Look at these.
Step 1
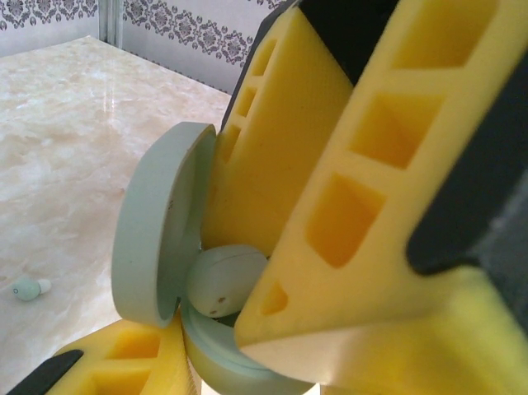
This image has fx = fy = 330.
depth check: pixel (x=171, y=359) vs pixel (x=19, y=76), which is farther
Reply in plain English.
Farther: pixel (x=19, y=76)

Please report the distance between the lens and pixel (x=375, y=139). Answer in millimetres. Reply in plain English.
About 40 millimeters from the camera.

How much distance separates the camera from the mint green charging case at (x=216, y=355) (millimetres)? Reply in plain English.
That's 70 millimeters.

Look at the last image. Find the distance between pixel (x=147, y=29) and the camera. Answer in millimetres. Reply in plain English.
Approximately 742 millimeters.

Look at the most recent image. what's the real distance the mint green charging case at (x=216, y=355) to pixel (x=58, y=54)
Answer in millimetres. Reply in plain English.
I'd say 718 millimeters.

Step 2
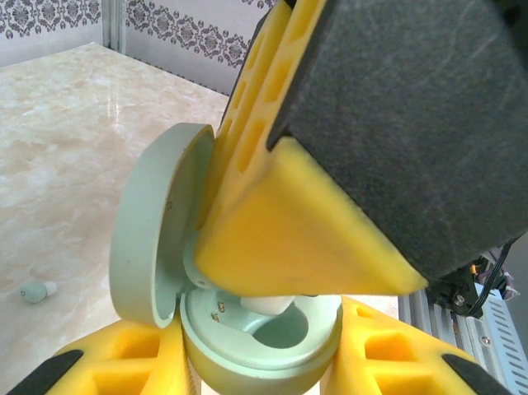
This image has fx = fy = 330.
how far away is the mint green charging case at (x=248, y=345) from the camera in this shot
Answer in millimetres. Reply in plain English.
70 millimeters.

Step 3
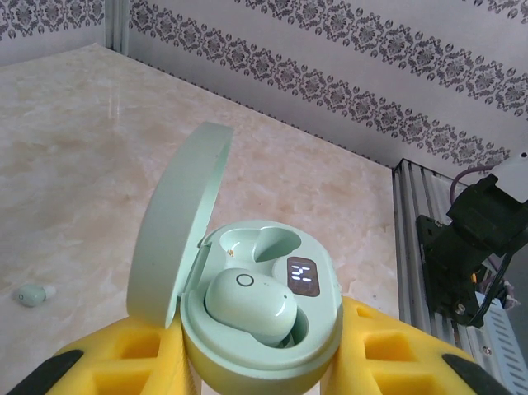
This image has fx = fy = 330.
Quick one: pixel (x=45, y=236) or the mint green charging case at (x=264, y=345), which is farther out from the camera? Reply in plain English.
It's pixel (x=45, y=236).

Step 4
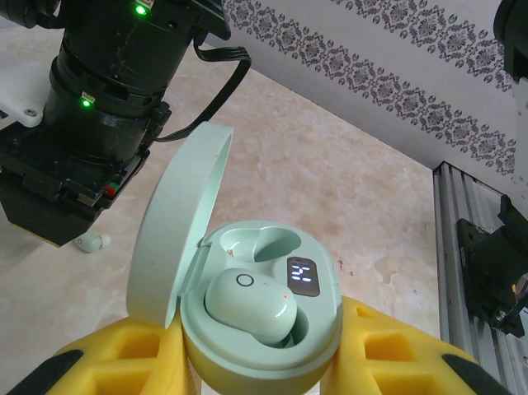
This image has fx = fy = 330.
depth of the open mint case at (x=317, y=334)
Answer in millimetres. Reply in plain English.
About 71 millimeters from the camera.

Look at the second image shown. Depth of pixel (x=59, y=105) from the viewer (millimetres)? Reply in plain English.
It's 506 millimeters away.

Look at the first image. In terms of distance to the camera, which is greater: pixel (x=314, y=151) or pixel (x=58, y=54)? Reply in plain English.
pixel (x=58, y=54)

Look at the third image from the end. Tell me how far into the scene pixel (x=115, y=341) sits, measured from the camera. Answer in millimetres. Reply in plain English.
The camera is 69 millimeters from pixel (x=115, y=341).

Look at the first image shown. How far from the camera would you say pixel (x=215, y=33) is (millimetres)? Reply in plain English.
The camera is 703 millimeters from pixel (x=215, y=33).

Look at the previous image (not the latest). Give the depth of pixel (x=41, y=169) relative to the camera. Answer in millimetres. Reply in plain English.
Depth: 393 millimeters.

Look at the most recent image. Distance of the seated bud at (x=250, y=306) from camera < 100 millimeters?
Yes.

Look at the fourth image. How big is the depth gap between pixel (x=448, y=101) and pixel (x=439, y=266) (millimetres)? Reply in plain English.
Roughly 205 millimeters farther from the camera.

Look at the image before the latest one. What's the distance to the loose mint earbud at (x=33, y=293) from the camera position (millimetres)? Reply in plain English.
Looks like 270 millimeters.

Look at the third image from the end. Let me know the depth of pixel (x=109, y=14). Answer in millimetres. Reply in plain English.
The depth is 727 millimeters.

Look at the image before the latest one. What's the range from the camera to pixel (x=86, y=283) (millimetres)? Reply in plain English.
It's roughly 303 millimeters from the lens.

